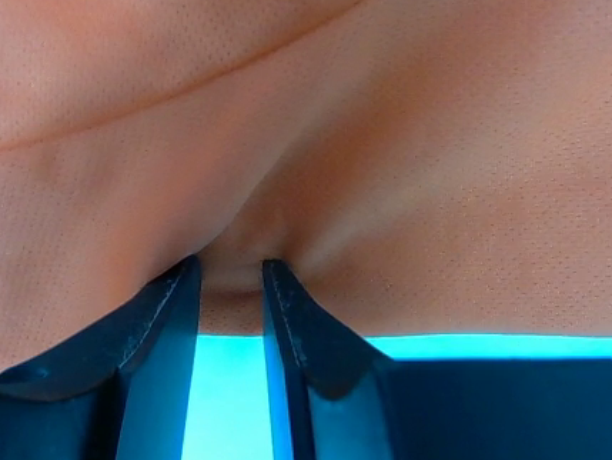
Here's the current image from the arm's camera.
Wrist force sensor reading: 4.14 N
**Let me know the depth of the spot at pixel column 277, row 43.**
approx. 4.7 inches

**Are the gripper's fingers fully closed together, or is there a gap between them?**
There is a gap between the fingertips, so the gripper is at least partly open.

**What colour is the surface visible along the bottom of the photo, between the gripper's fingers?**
It is a bright cyan or turquoise.

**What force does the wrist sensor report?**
The wrist sensor reports 4.14 N.

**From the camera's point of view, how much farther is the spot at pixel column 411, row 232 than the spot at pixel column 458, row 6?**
approx. 0.8 inches

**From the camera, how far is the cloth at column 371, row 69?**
approx. 4.8 inches

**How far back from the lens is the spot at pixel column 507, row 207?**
approx. 5.3 inches

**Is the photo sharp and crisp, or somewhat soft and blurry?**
The photo is somewhat soft and blurry, especially in places.

